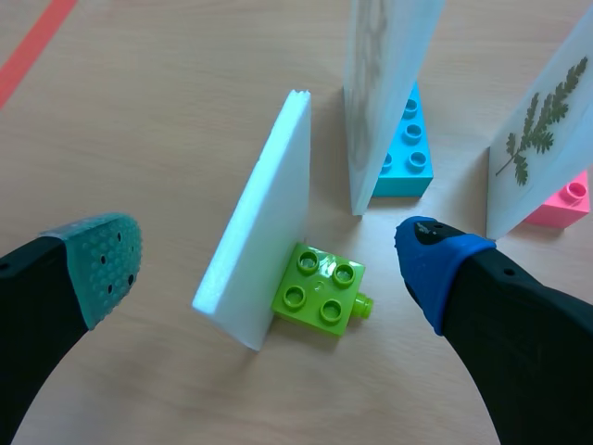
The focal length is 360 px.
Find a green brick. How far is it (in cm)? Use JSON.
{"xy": [318, 297], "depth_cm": 15.3}
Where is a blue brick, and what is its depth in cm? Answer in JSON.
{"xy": [406, 171], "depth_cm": 17.4}
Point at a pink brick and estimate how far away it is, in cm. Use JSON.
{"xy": [565, 208], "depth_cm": 16.2}
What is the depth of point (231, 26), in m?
0.249
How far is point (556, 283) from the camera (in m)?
0.169
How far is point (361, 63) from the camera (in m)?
0.145
